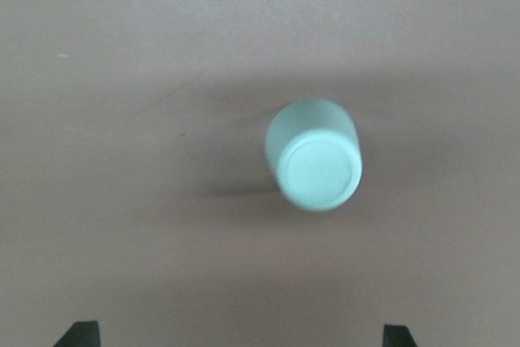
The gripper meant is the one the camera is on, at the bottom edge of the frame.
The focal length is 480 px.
Which way in the onboard image, up or down, gets the tool pointing at the light blue cup at (312,148)? Reply in plain English.
Answer:
Up, toward the light blue cup at (312,148).
The light blue cup at (312,148) sideways from the fingers: how far (m)? Reply in plain English.
Answer:
0.03m to the right or so.
